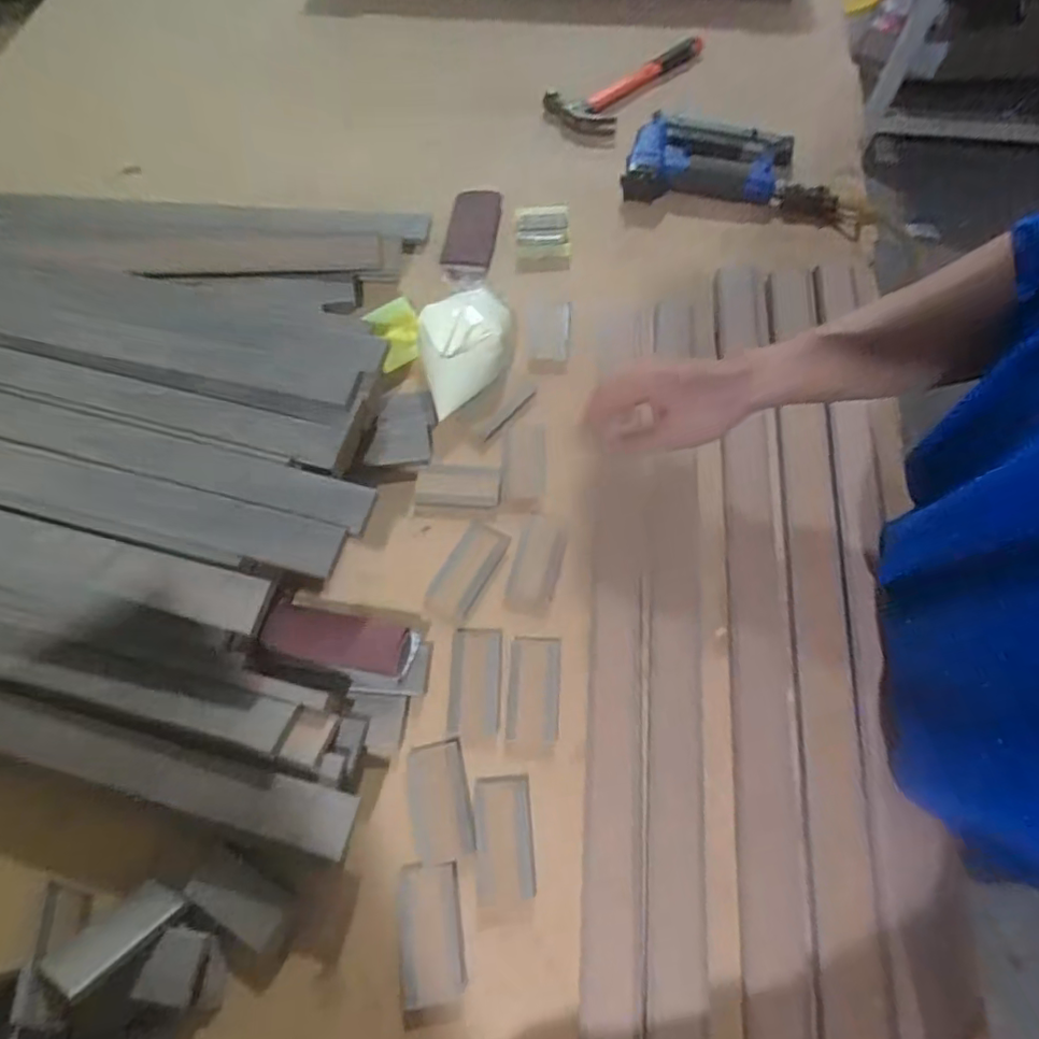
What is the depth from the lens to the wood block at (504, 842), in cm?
45.1
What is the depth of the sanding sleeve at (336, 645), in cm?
50.5
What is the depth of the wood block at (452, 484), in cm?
58.4
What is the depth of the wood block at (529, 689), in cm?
50.4
